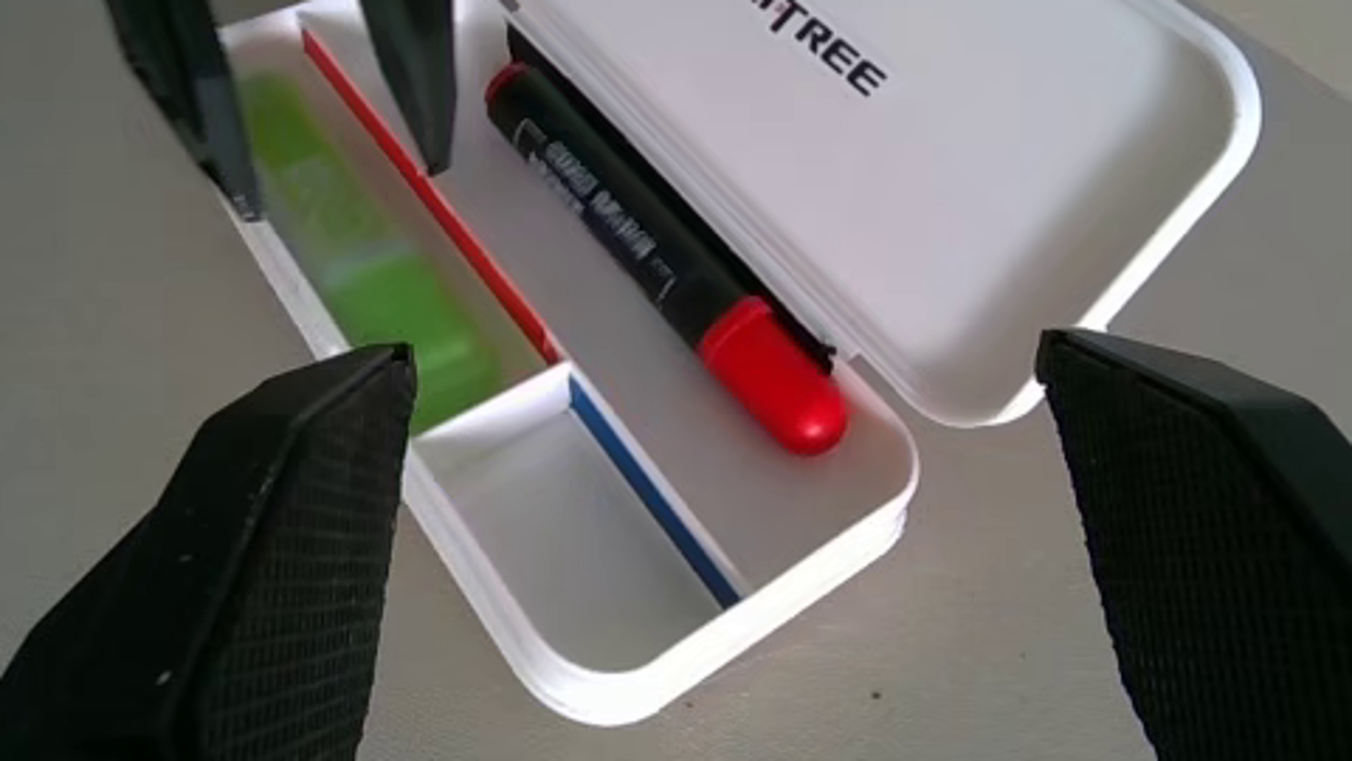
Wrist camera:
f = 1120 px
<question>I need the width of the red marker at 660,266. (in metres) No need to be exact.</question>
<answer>Just about 0.02 m.</answer>
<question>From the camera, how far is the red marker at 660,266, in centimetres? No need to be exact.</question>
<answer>30 cm, roughly.</answer>
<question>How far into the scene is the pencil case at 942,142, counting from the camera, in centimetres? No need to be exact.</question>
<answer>Around 24 cm.</answer>
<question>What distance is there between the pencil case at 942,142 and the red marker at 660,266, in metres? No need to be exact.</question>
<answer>About 0.09 m, straight-line.</answer>
